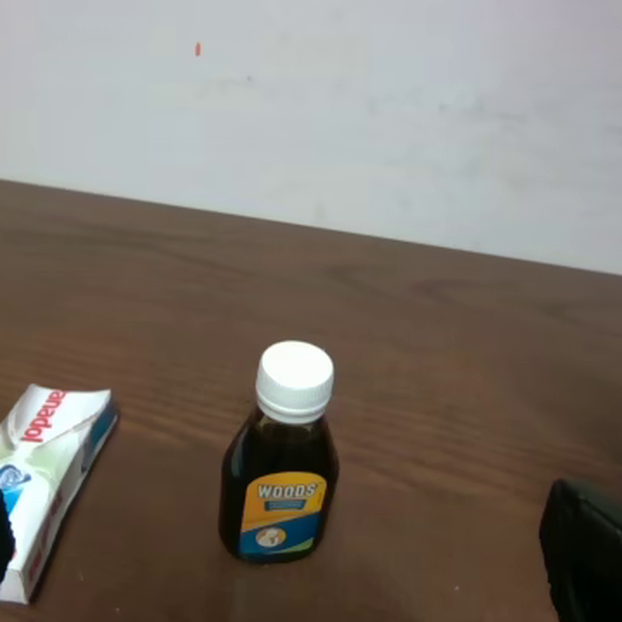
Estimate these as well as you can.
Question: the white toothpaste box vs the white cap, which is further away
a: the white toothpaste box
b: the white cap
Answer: a

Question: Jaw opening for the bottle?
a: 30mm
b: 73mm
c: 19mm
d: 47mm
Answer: d

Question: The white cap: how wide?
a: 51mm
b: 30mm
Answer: b

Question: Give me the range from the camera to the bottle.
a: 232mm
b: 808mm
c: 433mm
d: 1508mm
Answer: a

